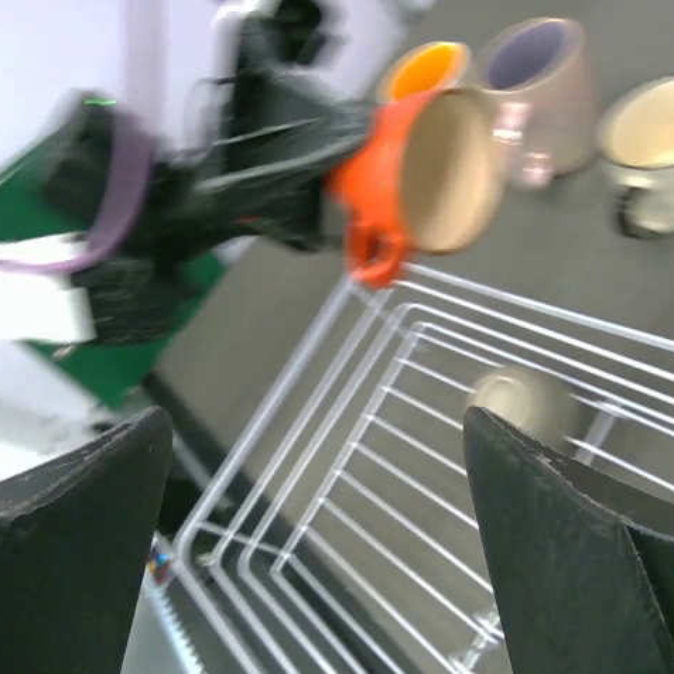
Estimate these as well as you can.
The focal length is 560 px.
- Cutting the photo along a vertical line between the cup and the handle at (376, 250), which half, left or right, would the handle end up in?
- Left.
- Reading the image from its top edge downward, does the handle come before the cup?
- No.
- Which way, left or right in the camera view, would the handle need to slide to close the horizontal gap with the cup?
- Right.
